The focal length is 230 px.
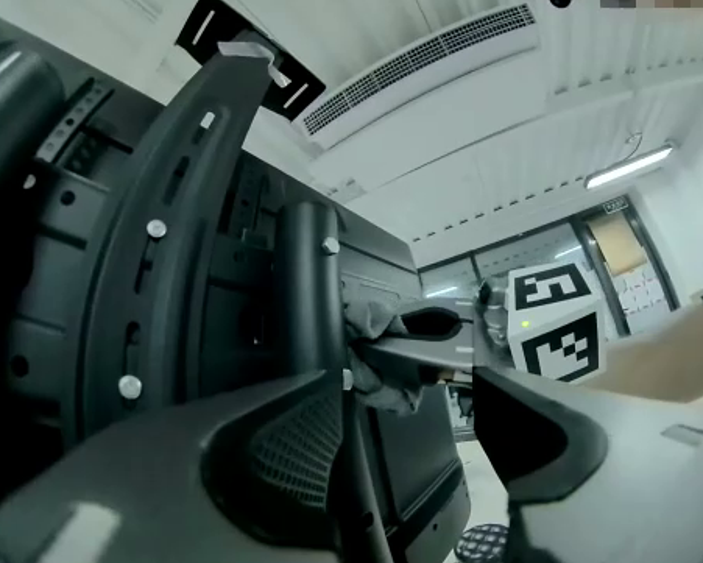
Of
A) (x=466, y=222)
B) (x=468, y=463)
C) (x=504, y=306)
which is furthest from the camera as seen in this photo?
(x=466, y=222)

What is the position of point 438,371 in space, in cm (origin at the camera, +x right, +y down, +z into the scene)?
(6.4, 7.1, 16.7)

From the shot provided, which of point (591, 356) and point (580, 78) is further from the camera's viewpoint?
point (580, 78)

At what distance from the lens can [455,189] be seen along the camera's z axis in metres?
2.28

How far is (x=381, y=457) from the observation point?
0.30 meters

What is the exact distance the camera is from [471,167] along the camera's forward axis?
193.4 centimetres

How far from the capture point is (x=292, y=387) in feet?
0.25

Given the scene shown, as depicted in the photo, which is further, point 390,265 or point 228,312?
point 390,265

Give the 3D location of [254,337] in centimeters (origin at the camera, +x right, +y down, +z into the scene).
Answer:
(-6.9, 4.0, 16.8)

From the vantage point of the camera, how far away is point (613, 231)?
1.94 metres

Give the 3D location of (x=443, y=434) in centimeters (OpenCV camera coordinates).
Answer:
(17.8, 33.2, 43.4)

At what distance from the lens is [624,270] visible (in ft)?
5.94

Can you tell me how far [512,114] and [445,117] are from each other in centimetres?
47.0

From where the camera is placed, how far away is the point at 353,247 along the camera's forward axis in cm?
44.3

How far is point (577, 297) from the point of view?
10.4 centimetres

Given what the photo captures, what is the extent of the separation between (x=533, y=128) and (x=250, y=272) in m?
2.08

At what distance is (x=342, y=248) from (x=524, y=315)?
0.33 m

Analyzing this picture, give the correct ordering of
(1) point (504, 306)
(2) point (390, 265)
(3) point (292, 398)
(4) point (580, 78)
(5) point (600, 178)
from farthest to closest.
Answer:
1. (5) point (600, 178)
2. (4) point (580, 78)
3. (2) point (390, 265)
4. (1) point (504, 306)
5. (3) point (292, 398)

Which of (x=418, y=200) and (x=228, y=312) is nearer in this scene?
(x=228, y=312)

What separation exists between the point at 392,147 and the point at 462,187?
1.30 m

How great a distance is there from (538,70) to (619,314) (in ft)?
10.22

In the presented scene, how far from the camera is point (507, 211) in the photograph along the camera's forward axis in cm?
266.7

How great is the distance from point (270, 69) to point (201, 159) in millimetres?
203
